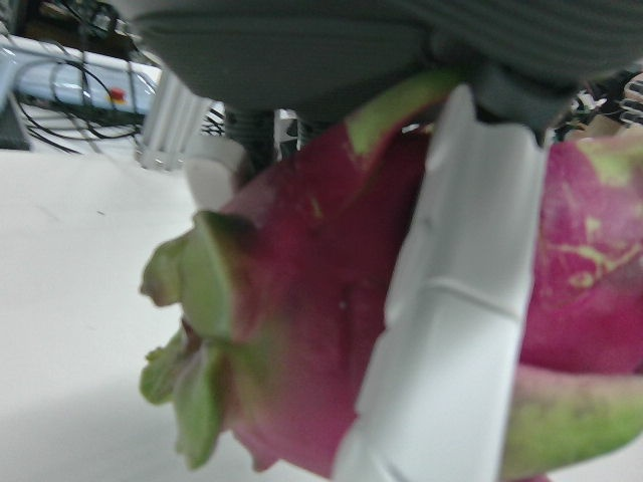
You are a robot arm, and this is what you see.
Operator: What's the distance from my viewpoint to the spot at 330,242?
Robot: 0.087 meters
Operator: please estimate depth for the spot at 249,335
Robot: 0.088 meters
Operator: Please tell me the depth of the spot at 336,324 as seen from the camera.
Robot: 0.083 meters
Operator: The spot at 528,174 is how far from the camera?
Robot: 0.069 meters
